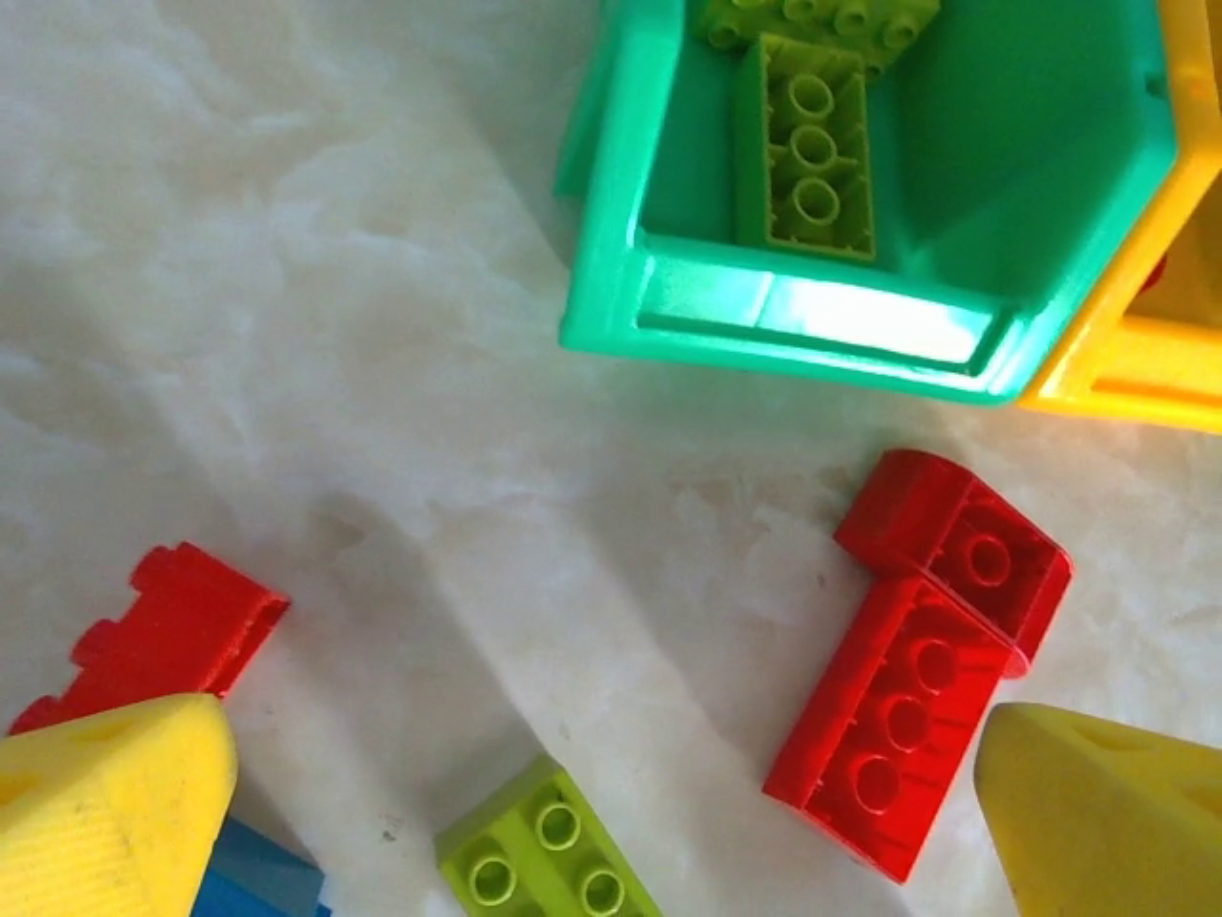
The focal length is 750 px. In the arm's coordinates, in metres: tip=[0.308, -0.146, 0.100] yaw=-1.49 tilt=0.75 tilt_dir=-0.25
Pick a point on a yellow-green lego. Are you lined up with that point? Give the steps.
Yellow-green lego: pixel (554, 870)
Where the gripper would land if it went straight down: (495, 699)
Gap right in the picture ≈ 0.010 m
Gap up in the picture ≈ -0.032 m
Picture right, in the arm's axes = (cos(yaw), sin(yaw)) = (cos(-1.49), sin(-1.49)) = (0.081, -0.997)
Picture up, in the arm's axes = (-sin(yaw), cos(yaw)) = (0.997, 0.081)
Move = gap right × picture right + gap up × picture up = 0.010 × (0.081, -0.997) + (-0.032) × (0.997, 0.081) = (-0.031, -0.013) m
New position = tip + move = (0.308, -0.146) + (-0.031, -0.013) = (0.277, -0.159) m
Length of the move = √((-0.031)² + (-0.013)²) = 0.034 m
Lined up (within 0.02 m)? 0.034 ≥ 0.02, so no
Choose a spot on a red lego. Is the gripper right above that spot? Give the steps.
Red lego: pixel (927, 660)
Where the gripper would land if it went straight down: (495, 699)
Gap right in the picture ≈ 0.103 m
Gap up in the picture ≈ 0.010 m
Picture right, in the arm's axes = (cos(yaw), sin(yaw)) = (cos(-1.49), sin(-1.49)) = (0.081, -0.997)
Picture up, in the arm's axes = (-sin(yaw), cos(yaw)) = (0.997, 0.081)
Move = gap right × picture right + gap up × picture up = 0.103 × (0.081, -0.997) + 0.010 × (0.997, 0.081) = (0.018, -0.102) m
New position = tip + move = (0.308, -0.146) + (0.018, -0.102) = (0.326, -0.248) m
Length of the move = √(0.018² + (-0.102)²) = 0.104 m
Lined up (within 0.02 m)? 0.104 ≥ 0.02, so no
